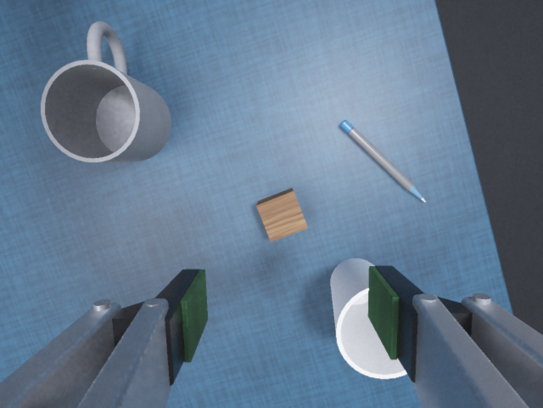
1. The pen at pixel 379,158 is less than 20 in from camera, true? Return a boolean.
true
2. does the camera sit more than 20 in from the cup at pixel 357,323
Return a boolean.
false
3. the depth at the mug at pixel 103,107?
13.2 in
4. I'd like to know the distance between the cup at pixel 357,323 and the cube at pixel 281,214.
4.7 in
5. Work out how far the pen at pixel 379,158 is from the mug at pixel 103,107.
10.2 in
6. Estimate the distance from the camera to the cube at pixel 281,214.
12.4 in
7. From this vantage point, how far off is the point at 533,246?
46.6 in
